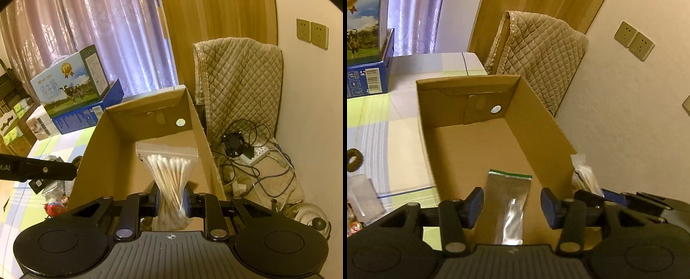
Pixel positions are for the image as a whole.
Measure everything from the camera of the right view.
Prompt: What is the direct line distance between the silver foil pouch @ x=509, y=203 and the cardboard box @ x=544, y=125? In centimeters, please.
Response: about 15.2cm

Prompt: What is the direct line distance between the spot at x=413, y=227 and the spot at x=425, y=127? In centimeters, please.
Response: about 35.2cm

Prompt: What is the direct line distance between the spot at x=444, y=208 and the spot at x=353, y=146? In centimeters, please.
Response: about 36.3cm

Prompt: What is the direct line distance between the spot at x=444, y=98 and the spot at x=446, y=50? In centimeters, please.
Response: about 74.2cm

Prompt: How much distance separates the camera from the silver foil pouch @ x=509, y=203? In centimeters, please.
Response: about 30.4cm

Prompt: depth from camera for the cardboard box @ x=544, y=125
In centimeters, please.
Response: about 35.4cm

